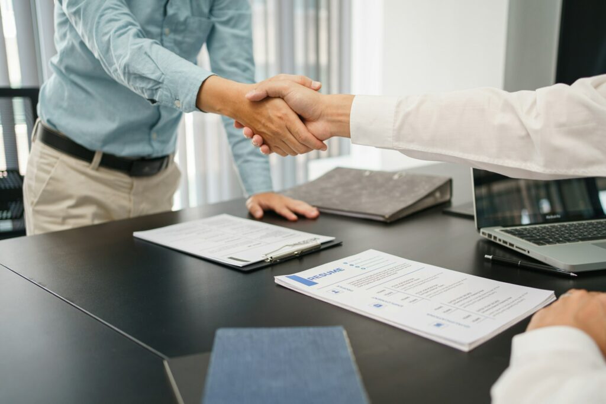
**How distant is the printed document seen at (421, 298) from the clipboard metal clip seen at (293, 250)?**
Around 0.248 metres, point to point.

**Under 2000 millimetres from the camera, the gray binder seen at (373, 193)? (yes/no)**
yes

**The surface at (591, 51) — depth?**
2.009 metres, roughly.

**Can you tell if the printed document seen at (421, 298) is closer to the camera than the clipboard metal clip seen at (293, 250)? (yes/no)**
yes

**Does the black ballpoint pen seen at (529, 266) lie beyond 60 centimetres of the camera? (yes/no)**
yes

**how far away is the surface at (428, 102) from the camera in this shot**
Looks like 1.174 metres.

